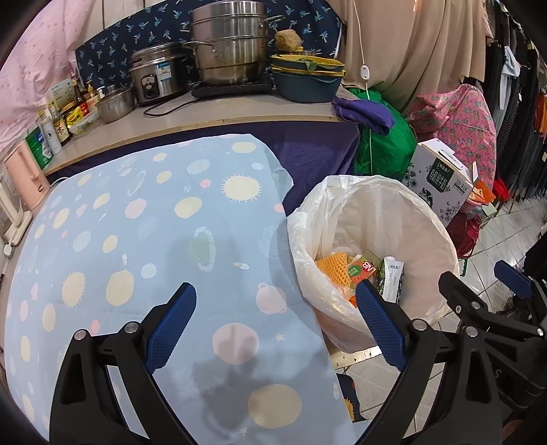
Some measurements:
[INFO] closer: point (165, 138) or point (242, 345): point (242, 345)
[INFO] point (147, 83) vs point (212, 340) nearer camera: point (212, 340)
[INFO] nearer of point (182, 309) and point (348, 378): point (182, 309)
[INFO] point (253, 80) distance to camera (inches): 24.3
[INFO] distance point (182, 309) to point (212, 340) (inches): 5.0
